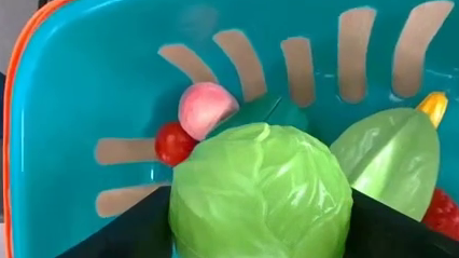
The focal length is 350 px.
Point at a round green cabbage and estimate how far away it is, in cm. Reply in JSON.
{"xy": [263, 197], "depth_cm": 8.3}
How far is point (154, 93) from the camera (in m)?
0.191
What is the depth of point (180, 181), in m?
0.092
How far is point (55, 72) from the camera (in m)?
0.137
